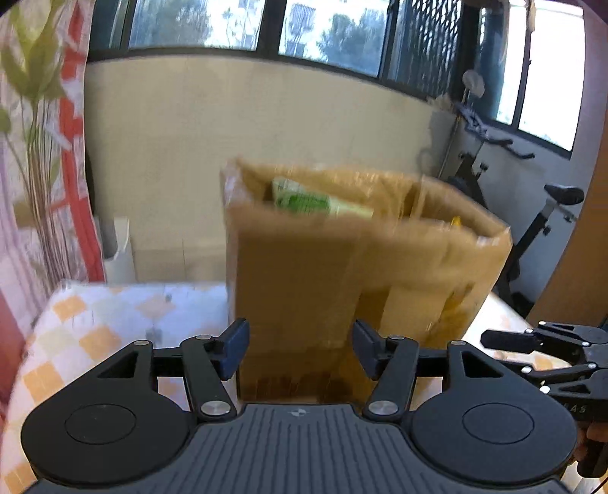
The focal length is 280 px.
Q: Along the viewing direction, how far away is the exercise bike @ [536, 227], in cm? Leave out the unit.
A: 104.4
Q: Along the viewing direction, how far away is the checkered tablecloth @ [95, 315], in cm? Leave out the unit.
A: 34.7
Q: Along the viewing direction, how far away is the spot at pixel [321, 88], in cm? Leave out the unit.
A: 124.5
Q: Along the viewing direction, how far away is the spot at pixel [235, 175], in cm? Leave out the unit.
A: 29.0
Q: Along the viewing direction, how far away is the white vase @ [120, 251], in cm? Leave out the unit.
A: 76.8
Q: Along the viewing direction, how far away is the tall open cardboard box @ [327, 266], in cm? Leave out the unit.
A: 20.8
